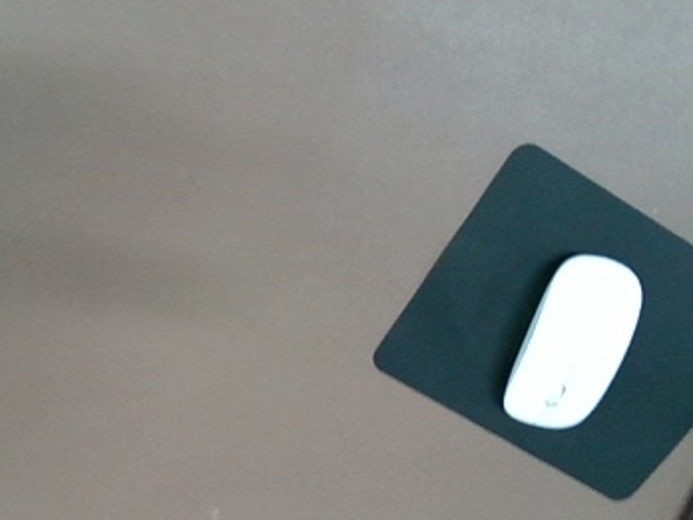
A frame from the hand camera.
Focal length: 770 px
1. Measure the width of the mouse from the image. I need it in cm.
roughly 6.0 centimeters
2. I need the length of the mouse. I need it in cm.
roughly 11.1 centimeters
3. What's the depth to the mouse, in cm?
roughly 45.7 centimeters
